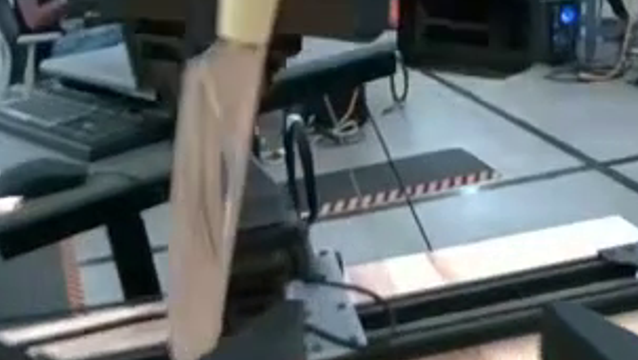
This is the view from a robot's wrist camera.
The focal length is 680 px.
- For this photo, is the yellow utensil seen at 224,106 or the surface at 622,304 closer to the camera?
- the yellow utensil seen at 224,106
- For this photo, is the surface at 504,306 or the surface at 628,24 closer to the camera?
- the surface at 504,306
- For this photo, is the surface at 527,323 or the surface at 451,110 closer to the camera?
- the surface at 527,323
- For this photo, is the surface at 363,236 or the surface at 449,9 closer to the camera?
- the surface at 449,9
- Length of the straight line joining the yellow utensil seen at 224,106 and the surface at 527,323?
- 46.7 cm
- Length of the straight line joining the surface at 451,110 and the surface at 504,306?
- 367.7 cm
